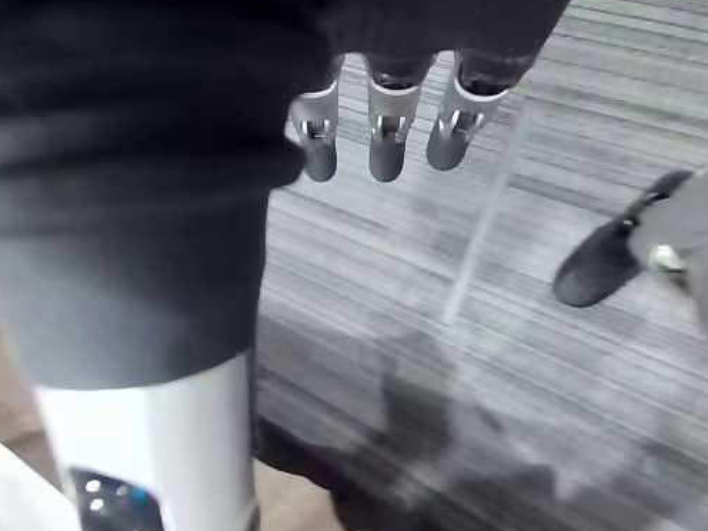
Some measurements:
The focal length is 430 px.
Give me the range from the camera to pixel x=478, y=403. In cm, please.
It's 63.1 cm away.
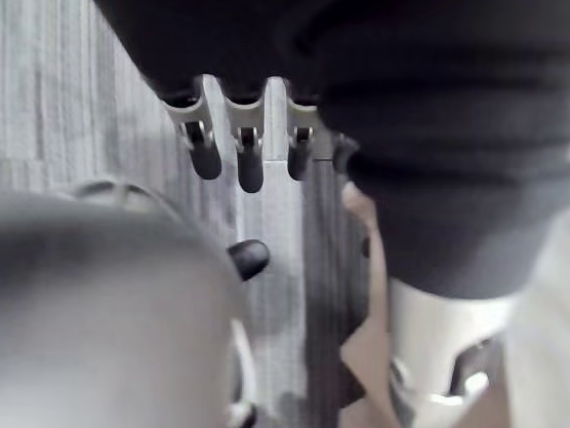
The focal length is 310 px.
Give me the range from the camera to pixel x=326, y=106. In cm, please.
It's 6.7 cm away.
